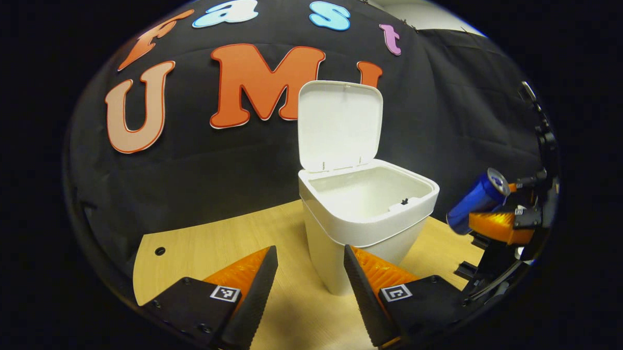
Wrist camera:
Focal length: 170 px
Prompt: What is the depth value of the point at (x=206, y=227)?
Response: 0.501 meters

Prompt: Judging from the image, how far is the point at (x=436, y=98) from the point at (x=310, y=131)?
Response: 0.845 meters

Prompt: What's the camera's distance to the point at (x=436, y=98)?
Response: 0.617 meters

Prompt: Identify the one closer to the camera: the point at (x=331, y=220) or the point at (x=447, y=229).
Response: The point at (x=331, y=220)

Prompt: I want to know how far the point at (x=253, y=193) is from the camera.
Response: 0.556 meters

